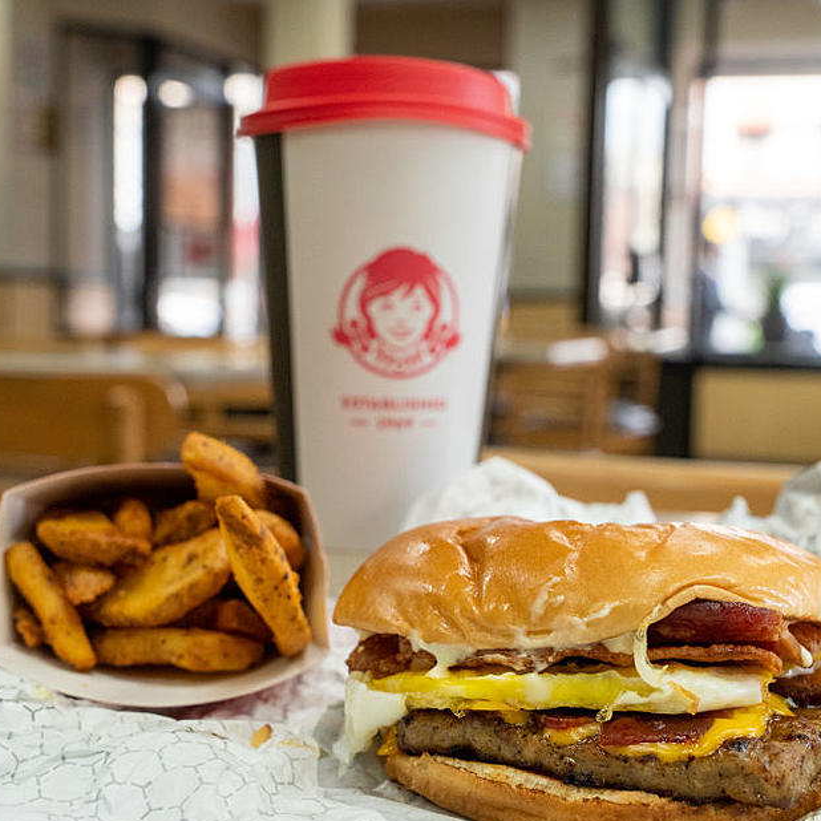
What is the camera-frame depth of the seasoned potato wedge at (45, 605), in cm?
23.9
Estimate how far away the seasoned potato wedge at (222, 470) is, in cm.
25.4
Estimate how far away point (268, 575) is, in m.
0.227
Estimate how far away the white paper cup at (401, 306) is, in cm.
32.0
